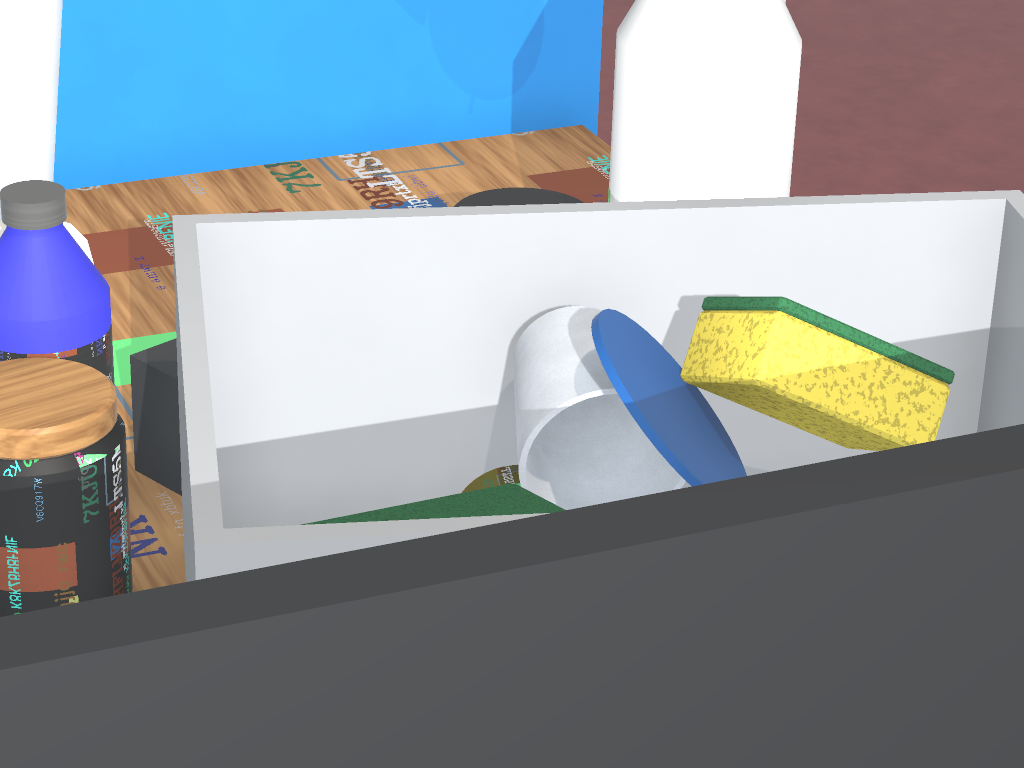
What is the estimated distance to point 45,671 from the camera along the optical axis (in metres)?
0.502

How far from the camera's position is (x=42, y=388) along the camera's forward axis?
109.2cm

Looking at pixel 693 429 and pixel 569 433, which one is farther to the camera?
pixel 569 433

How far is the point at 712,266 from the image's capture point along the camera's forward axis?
3.794 feet

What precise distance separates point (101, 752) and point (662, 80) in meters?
0.680

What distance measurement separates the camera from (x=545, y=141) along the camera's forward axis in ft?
5.574

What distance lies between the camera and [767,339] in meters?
1.035

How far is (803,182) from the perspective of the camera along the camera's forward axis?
338.6cm

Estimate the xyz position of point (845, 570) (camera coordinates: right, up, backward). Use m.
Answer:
(0.078, -0.044, -0.579)

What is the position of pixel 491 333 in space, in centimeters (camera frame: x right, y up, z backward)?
(-1.0, 2.4, -115.5)

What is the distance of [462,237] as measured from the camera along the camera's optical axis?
1131 millimetres

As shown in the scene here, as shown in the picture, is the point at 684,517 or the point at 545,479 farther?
the point at 545,479

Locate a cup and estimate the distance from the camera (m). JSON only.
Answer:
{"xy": [584, 433], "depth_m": 1.138}

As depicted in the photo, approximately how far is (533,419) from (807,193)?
2335 mm

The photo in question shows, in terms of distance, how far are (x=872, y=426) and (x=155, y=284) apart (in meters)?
0.551

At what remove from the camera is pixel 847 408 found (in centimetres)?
105.3

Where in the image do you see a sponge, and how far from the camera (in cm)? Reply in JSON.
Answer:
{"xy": [816, 373], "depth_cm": 104.5}

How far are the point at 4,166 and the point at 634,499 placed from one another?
2.352 ft

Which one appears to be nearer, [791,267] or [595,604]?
[595,604]
